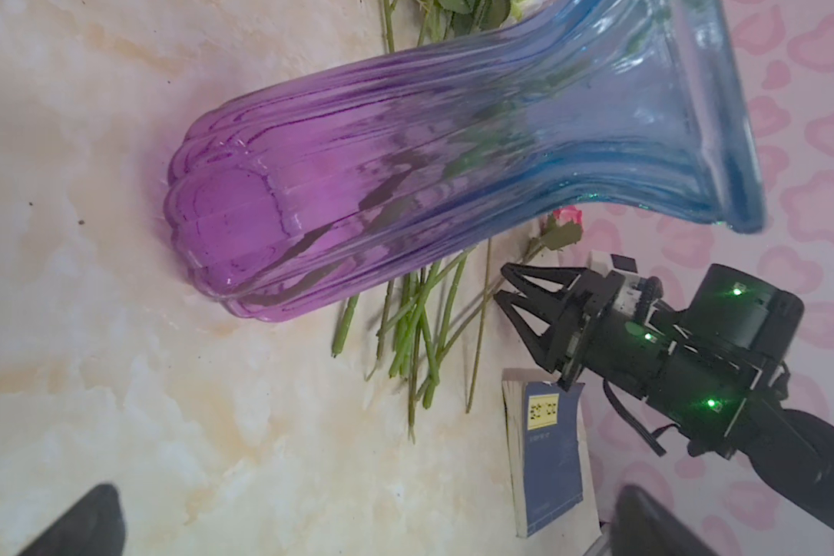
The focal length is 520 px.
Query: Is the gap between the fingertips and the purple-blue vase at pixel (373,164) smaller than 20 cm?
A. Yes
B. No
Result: A
